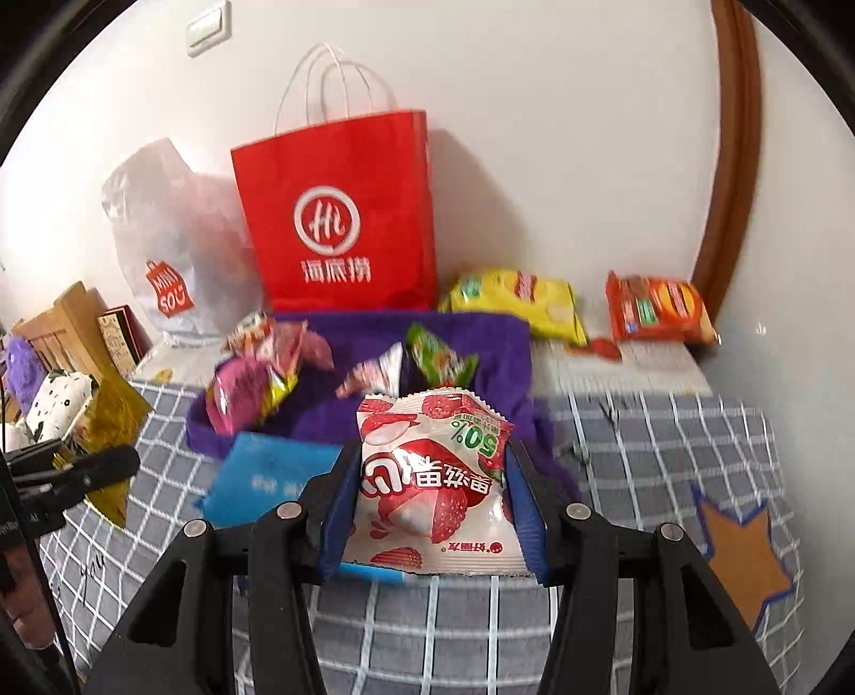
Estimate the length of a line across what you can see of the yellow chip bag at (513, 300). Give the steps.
Real span ≈ 16.5 cm
Opposite edges: (453, 287), (577, 315)
Span in the image = √((577 − 453)² + (315 − 287)²) = 127 px
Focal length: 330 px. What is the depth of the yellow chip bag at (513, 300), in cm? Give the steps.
Distance = focal length × real span / span in the image = 330 × 16.5 / 127 = 42.9 cm
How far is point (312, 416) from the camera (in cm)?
31.4
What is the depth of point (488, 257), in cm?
46.6
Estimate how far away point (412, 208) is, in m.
0.319
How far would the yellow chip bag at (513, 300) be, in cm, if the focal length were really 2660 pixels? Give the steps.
Distance = focal length × real span / span in the image = 2660 × 16.5 / 127 = 345.6 cm
